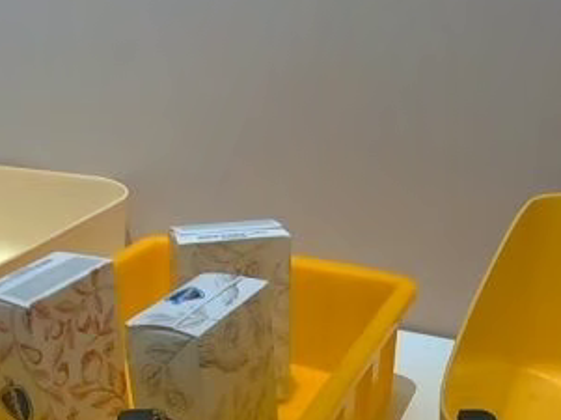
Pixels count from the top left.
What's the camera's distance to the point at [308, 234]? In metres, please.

0.53

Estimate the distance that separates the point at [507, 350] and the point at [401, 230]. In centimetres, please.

11

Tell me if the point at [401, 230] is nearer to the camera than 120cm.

yep

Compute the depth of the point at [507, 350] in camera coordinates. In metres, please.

0.44

